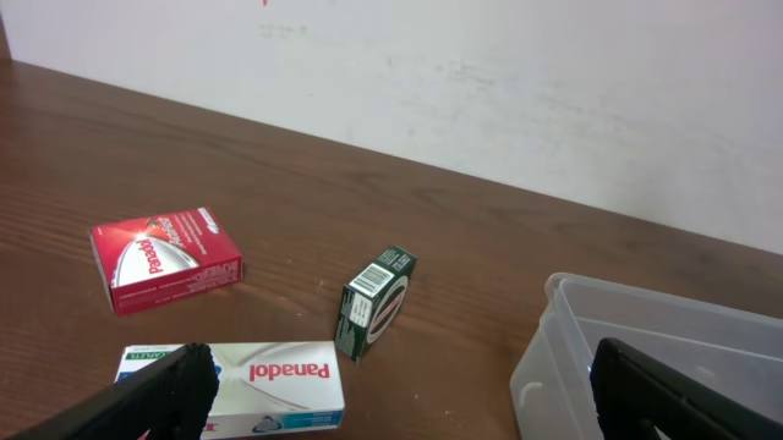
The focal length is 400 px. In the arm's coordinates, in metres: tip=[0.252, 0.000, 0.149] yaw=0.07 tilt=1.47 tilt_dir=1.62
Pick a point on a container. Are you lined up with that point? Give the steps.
Container: pixel (718, 342)
Spot straight below the gripper: below the picture
Offset right in the picture ≈ 0.265 m
Offset up in the picture ≈ 0.132 m
Picture right, in the arm's axes = (cos(yaw), sin(yaw)) = (cos(0.07), sin(0.07)) = (0.998, 0.070)
Picture up, in the arm's axes = (-sin(yaw), cos(yaw)) = (-0.070, 0.998)
Move = offset right * picture right + offset up * picture up = 0.265 * (0.998, 0.070) + 0.132 * (-0.070, 0.998) = (0.255, 0.150) m
Goal = tip + move = (0.252, 0.000) + (0.255, 0.150) = (0.507, 0.150) m
Length of the move = sqrt(0.255^2 + 0.150^2) = 0.296 m
Lined up (within 0.02 m)? 0.296 >= 0.02, so no
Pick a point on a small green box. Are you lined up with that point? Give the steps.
Small green box: pixel (373, 293)
Spot straight below the gripper: below the picture
Offset right in the picture ≈ 0.013 m
Offset up in the picture ≈ 0.131 m
Picture right, in the arm's axes = (cos(yaw), sin(yaw)) = (cos(0.07), sin(0.07)) = (0.998, 0.070)
Picture up, in the arm's axes = (-sin(yaw), cos(yaw)) = (-0.070, 0.998)
Move = offset right * picture right + offset up * picture up = 0.013 * (0.998, 0.070) + 0.131 * (-0.070, 0.998) = (0.004, 0.132) m
Goal = tip + move = (0.252, 0.000) + (0.004, 0.132) = (0.256, 0.132) m
Length of the move = sqrt(0.004^2 + 0.132^2) = 0.132 m
Lined up (within 0.02 m)? 0.132 >= 0.02, so no
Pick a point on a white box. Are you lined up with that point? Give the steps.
White box: pixel (278, 377)
Spot straight below the gripper: below the picture
Offset right in the picture ≈ -0.033 m
Offset up in the picture ≈ 0.087 m
Picture right, in the arm's axes = (cos(yaw), sin(yaw)) = (cos(0.07), sin(0.07)) = (0.998, 0.070)
Picture up, in the arm's axes = (-sin(yaw), cos(yaw)) = (-0.070, 0.998)
Move = offset right * picture right + offset up * picture up = -0.033 * (0.998, 0.070) + 0.087 * (-0.070, 0.998) = (-0.039, 0.085) m
Goal = tip + move = (0.252, 0.000) + (-0.039, 0.085) = (0.213, 0.085) m
Length of the move = sqrt((-0.039)^2 + 0.085^2) = 0.094 m
Lined up (within 0.02 m)? 0.094 >= 0.02, so no
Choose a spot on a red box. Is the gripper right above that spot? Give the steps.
Red box: pixel (166, 256)
Spot straight below the gripper: below the picture
Offset right in the picture ≈ -0.135 m
Offset up in the picture ≈ 0.167 m
Picture right, in the arm's axes = (cos(yaw), sin(yaw)) = (cos(0.07), sin(0.07)) = (0.998, 0.070)
Picture up, in the arm's axes = (-sin(yaw), cos(yaw)) = (-0.070, 0.998)
Move = offset right * picture right + offset up * picture up = -0.135 * (0.998, 0.070) + 0.167 * (-0.070, 0.998) = (-0.146, 0.157) m
Goal = tip + move = (0.252, 0.000) + (-0.146, 0.157) = (0.106, 0.157) m
Length of the move = sqrt((-0.146)^2 + 0.157^2) = 0.214 m
Lined up (within 0.02 m)? 0.214 >= 0.02, so no
